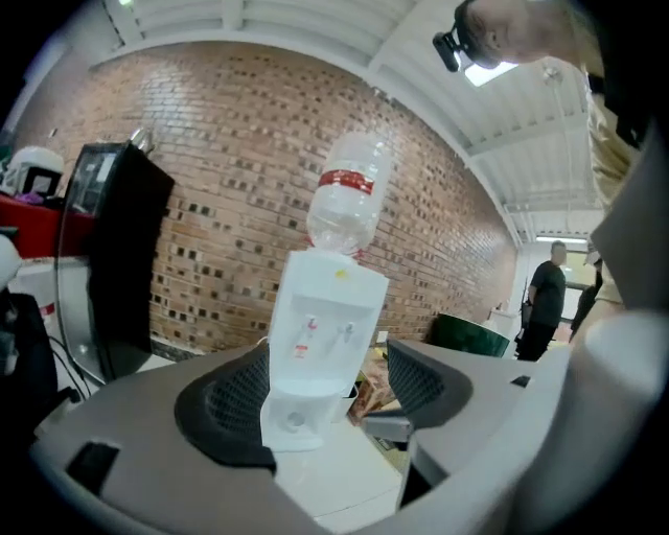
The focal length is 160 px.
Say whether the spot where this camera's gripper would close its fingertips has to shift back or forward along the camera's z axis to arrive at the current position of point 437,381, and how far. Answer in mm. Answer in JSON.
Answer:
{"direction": "back", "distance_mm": 62}

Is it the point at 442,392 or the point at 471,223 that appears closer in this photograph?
the point at 442,392

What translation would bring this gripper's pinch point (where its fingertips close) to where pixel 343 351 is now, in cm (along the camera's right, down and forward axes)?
(2.8, 22.1, 35.2)

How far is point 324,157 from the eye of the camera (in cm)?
85.9

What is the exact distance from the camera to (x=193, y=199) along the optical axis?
2.112 feet

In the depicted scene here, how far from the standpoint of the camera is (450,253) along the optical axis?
137.0 cm

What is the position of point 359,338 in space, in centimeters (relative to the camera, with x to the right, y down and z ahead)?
(8.3, 22.7, 46.0)

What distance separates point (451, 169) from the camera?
51.12 inches

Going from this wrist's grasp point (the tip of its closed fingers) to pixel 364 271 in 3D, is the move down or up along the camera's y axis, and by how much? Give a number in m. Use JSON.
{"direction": "up", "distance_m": 0.037}

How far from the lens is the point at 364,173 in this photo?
445 millimetres

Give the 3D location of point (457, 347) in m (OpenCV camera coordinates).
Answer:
(1.023, 0.675, 1.003)

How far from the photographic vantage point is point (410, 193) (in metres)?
1.112

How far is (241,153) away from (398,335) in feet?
5.639

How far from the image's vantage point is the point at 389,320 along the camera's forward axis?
116.3cm

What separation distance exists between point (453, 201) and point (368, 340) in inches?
66.43

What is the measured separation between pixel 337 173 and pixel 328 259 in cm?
28.0

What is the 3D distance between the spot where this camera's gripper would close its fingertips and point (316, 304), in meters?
0.304

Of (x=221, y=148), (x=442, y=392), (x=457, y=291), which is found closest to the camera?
(x=442, y=392)

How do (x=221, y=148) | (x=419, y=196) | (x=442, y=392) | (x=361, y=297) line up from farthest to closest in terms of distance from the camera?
(x=419, y=196) > (x=221, y=148) > (x=361, y=297) > (x=442, y=392)

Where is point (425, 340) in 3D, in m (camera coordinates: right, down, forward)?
(0.952, 0.764, 1.376)

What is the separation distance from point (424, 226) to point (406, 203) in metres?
0.276

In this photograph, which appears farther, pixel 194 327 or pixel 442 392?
pixel 194 327

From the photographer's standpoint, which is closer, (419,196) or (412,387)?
(412,387)

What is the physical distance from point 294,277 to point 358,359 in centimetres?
34.0

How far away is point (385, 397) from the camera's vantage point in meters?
0.665

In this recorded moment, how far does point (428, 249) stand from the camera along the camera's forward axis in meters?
1.238

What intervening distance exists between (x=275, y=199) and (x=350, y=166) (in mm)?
513
